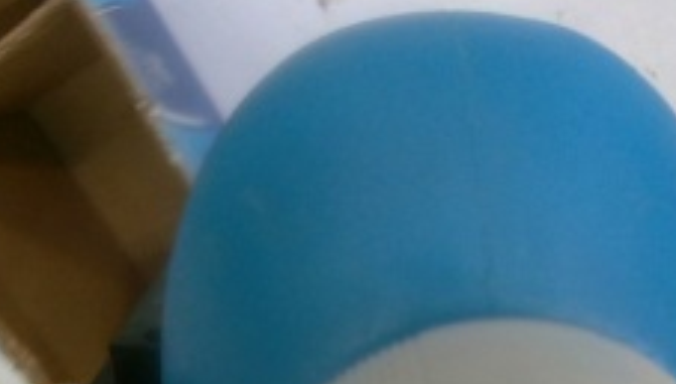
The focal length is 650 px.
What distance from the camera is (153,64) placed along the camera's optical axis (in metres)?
0.277

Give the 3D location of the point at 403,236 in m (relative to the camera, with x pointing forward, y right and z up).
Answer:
(0.077, 0.008, -0.005)

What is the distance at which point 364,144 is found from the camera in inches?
3.31

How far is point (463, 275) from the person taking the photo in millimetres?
74

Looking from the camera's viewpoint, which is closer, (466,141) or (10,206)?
(466,141)

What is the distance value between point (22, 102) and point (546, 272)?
1.105ft

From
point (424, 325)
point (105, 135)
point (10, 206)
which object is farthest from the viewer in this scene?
point (105, 135)

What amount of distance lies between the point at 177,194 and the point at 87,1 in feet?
0.590

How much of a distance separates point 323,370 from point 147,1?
0.338 metres

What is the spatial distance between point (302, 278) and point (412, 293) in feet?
0.046

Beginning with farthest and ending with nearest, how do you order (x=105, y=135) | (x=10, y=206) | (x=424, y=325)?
(x=105, y=135) → (x=10, y=206) → (x=424, y=325)

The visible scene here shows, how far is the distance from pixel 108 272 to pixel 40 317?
8.8cm

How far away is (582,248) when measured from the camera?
0.077 m

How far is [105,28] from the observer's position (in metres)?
0.221

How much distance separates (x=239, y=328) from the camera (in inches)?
3.22

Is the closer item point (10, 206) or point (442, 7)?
point (10, 206)

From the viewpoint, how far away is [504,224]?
77 millimetres

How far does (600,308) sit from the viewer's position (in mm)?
75

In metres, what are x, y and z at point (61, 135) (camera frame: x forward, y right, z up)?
(0.380, -0.159, 0.032)

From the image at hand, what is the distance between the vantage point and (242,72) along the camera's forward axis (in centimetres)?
38.4

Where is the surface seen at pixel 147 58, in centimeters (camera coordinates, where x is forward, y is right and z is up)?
(26.7, -7.6, 5.3)

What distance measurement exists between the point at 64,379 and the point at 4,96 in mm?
133

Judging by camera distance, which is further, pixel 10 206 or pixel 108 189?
pixel 108 189
